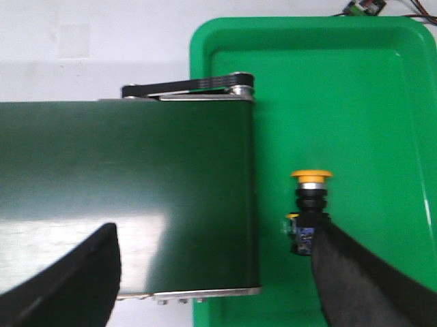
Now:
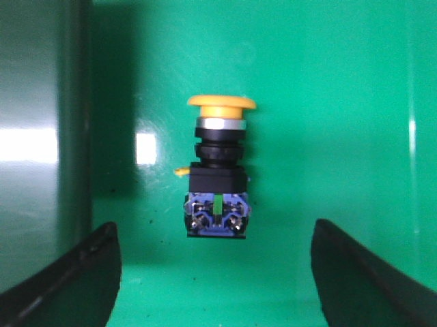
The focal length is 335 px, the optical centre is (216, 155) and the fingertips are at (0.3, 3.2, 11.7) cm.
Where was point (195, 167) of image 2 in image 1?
[301, 212]
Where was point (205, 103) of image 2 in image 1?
[304, 174]
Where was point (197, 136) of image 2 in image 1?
[297, 195]
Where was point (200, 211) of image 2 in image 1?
[305, 240]
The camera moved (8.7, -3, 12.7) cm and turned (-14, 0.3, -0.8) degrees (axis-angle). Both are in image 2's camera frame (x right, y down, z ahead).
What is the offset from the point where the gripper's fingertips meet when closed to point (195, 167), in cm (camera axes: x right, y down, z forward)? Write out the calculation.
In image 1: (301, 212)
Lens distortion: small
Corrected for the turn = (301, 212) rotated by (14, -0.3, 0.8) degrees = (298, 131)
Disparity in x = 298 - 195 = 103 px
Pixels from centre = 298 - 216 = 82 px
Depth = (focal length × move right - pixels from centre × move ahead) / disparity = (335 × 8.7 - 82 × 12.7) / 103 = (2914.5 - 1041.4) / 103 = 1873.1 / 103 = 18.2 cm
Right of the camera = (x - centre x) × depth / focal length = (195 - 216) × 18.2 / 335 = -1.1 cm
Down from the camera = (y - centre y) × depth / focal length = (167 - 155) × 18.2 / 335 = 0.7 cm
Offset = (right, down, depth) - fingertips = (-1.1, 0.7, 18.2) - (0.3, 3.2, 11.7) = (-1.4, -2.5, 6.5) cm
Between the fingers? no
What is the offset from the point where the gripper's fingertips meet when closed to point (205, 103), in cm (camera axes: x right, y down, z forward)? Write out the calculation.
In image 1: (304, 174)
Lens distortion: small
Corrected for the turn = (304, 174) rotated by (14, -0.3, 0.8) degrees = (304, 93)
Disparity in x = 304 - 205 = 99 px
Pixels from centre = 304 - 216 = 88 px
Depth = (focal length × move right - pixels from centre × move ahead) / disparity = (335 × 8.7 - 88 × 12.7) / 99 = (2914.5 - 1117.6) / 99 = 1796.9 / 99 = 18.2 cm
Right of the camera = (x - centre x) × depth / focal length = (205 - 216) × 18.2 / 335 = -0.6 cm
Down from the camera = (y - centre y) × depth / focal length = (103 - 155) × 18.2 / 335 = -2.8 cm
Offset = (right, down, depth) - fingertips = (-0.6, -2.8, 18.2) - (0.3, 3.2, 11.7) = (-0.9, -6.0, 6.5) cm
Between the fingers? no
